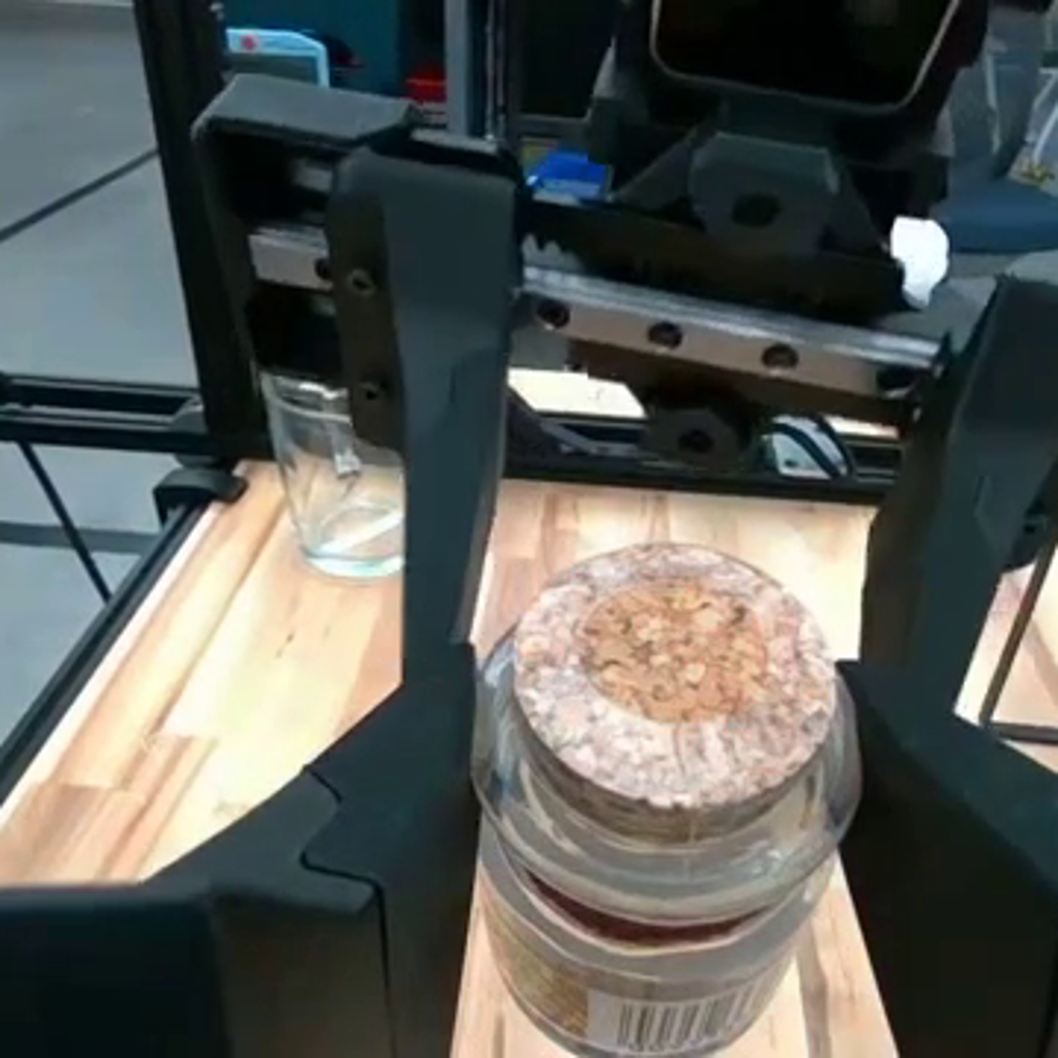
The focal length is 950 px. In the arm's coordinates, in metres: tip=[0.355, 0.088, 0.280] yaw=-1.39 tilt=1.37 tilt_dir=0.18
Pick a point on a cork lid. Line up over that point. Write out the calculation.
Cork lid: at (674, 683)
Going straight down, the gripper lands at: (660, 699)
Gap right in the image ≈ -0.001 m
Gap up in the image ≈ -0.016 m
Image right, in the arm's axes = (cos(yaw), sin(yaw)) = (cos(-1.39), sin(-1.39)) = (0.180, -0.984)
Image up, in the arm's axes = (-sin(yaw), cos(yaw)) = (0.984, 0.180)
Move = gap right × image right + gap up × image up = -0.001 × (0.180, -0.984) + (-0.016) × (0.984, 0.180) = (-0.016, -0.002) m
New position = tip + move = (0.355, 0.088) + (-0.016, -0.002) = (0.339, 0.086) m
Length of the move = √((-0.016)² + (-0.002)²) = 0.016 m
Lined up to begin with (within 0.02 m)? 0.016 < 0.02, so yes
